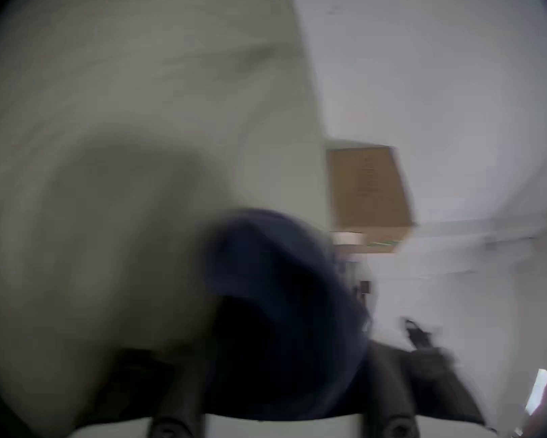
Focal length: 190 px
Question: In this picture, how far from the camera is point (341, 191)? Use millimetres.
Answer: approximately 1127 millimetres

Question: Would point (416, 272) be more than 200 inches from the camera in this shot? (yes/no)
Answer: no

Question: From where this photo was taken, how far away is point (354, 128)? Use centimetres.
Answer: approximately 107.0 centimetres

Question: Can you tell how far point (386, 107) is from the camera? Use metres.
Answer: approximately 0.869 metres

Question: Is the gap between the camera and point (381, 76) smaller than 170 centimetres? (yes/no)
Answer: yes

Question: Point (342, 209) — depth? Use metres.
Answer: approximately 1.077 metres

